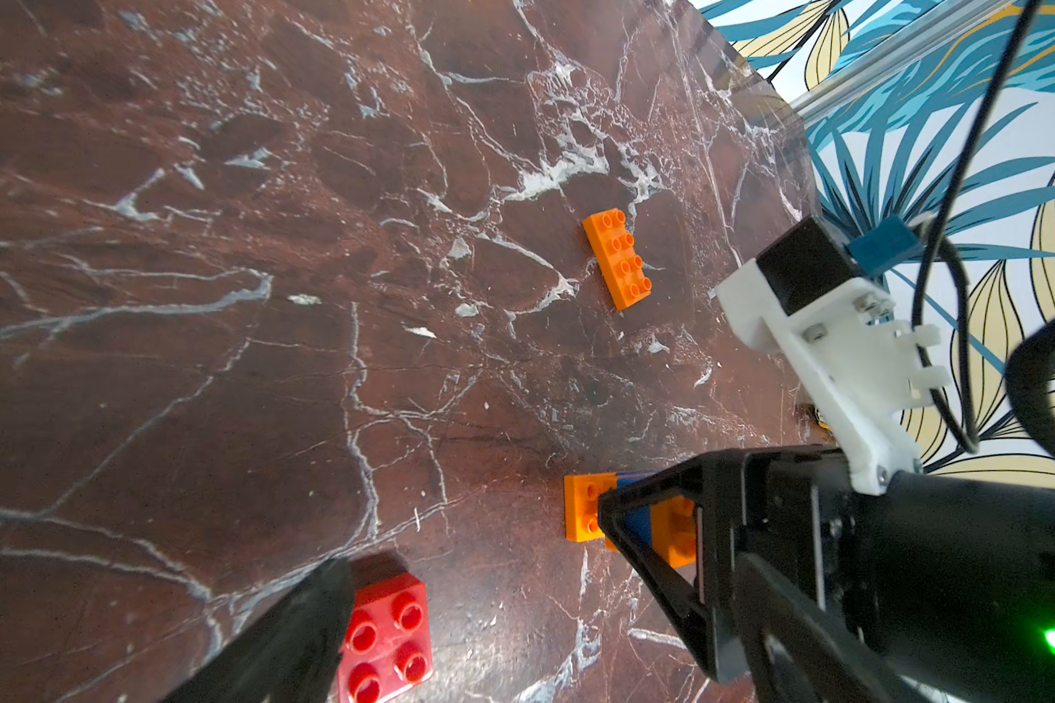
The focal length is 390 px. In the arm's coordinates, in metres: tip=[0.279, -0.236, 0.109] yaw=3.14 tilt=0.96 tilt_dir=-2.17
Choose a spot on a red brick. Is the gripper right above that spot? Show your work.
Red brick: pixel (387, 633)
Spot straight below the gripper: (399, 529)
Offset right in the image ≈ -0.008 m
Offset up in the image ≈ -0.029 m
Image right, in the arm's axes = (cos(yaw), sin(yaw)) = (cos(3.14), sin(3.14)) = (-1.000, 0.002)
Image up, in the arm's axes = (-sin(yaw), cos(yaw)) = (-0.002, -1.000)
Move = offset right · image right + offset up · image up = -0.008 · (-1.000, 0.002) + (-0.029) · (-0.002, -1.000) = (0.008, 0.029) m
New position = tip + move = (0.279, -0.236) + (0.008, 0.029) = (0.287, -0.207) m
Distance to move = √(0.008² + 0.029²) = 0.030 m
Lined up (within 0.02 m)? 0.030 ≥ 0.02, so no
